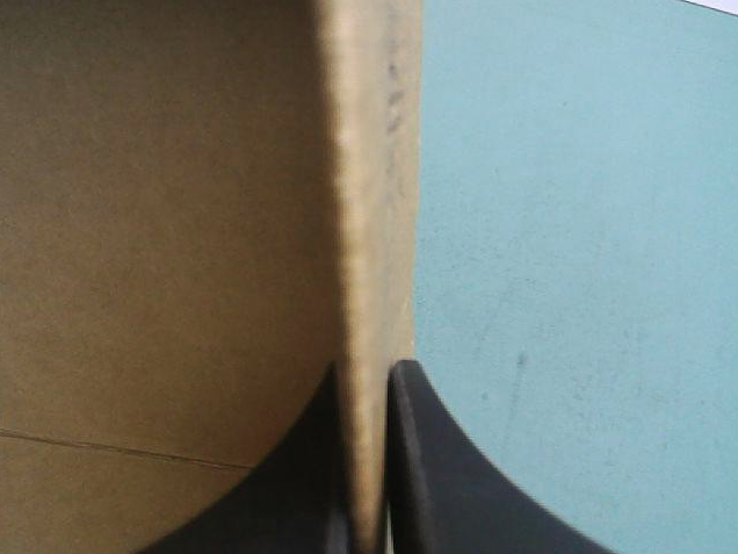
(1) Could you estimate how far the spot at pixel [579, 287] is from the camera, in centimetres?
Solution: About 42.9 cm.
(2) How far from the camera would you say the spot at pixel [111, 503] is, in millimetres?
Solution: Somewhere near 211 mm.
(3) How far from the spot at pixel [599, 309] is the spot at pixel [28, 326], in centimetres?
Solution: About 36.7 cm apart.
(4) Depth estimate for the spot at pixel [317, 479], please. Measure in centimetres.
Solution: Estimated at 7.7 cm.
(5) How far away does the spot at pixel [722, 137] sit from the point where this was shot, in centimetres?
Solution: Maybe 48.4 cm.
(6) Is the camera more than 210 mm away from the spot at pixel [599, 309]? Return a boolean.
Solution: true
